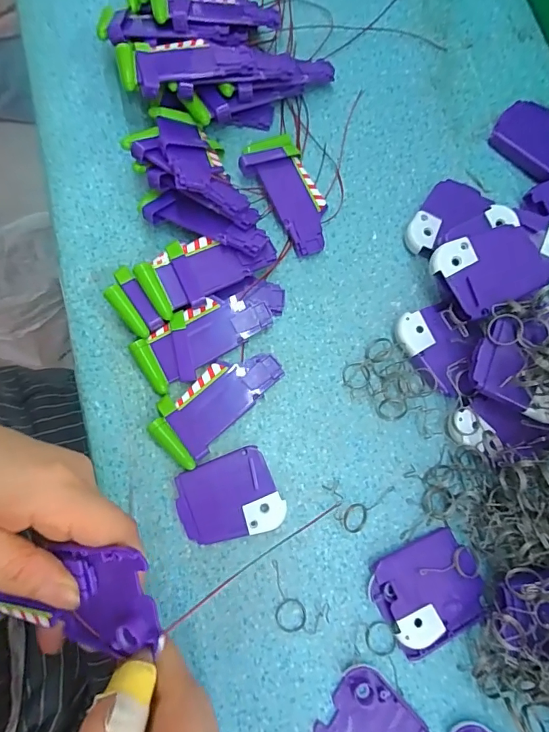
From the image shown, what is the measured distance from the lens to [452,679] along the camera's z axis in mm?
256

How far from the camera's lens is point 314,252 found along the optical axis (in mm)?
314

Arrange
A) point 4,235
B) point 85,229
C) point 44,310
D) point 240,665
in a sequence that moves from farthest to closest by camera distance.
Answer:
1. point 44,310
2. point 4,235
3. point 85,229
4. point 240,665

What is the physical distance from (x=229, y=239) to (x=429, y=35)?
246 millimetres

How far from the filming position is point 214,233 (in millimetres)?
295

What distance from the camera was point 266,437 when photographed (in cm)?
28.6

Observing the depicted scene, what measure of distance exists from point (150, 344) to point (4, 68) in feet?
1.787

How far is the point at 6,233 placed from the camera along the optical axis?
2.118 ft

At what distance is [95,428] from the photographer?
28.2cm

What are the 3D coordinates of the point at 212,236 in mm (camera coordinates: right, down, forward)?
(-41, -83, 294)

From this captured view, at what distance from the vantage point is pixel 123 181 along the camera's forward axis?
326mm

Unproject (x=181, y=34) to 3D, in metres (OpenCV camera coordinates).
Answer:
(-0.063, -0.225, 0.315)

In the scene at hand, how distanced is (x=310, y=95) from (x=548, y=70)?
189 mm

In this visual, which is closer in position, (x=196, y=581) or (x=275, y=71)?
(x=196, y=581)

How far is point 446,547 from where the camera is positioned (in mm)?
267

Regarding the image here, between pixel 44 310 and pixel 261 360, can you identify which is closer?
pixel 261 360

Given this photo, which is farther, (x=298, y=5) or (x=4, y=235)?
(x=4, y=235)

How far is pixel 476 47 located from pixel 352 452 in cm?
33.4

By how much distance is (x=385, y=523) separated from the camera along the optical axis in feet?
0.907

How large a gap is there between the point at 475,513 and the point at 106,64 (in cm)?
41.4

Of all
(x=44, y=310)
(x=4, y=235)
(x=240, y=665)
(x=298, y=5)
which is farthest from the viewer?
(x=44, y=310)

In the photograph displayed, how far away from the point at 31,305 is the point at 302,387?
63.5 cm

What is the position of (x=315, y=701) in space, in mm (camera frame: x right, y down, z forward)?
(24, 197, 249)
